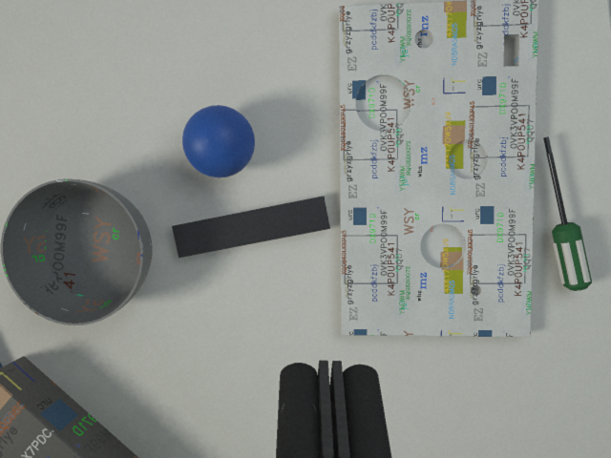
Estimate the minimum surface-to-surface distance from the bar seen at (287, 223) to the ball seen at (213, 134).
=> 25mm.
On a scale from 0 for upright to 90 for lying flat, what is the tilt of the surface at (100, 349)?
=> 90°.
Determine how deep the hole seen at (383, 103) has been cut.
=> 4mm.
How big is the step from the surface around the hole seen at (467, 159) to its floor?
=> 3mm.
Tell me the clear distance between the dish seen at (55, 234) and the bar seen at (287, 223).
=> 14mm.
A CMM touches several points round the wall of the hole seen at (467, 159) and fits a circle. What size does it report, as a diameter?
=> 23mm.
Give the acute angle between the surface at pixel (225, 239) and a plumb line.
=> 90°.
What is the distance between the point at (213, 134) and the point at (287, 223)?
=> 74mm.
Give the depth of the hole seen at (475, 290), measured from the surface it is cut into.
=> 5mm.
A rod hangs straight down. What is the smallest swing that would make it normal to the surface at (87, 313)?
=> 78°.
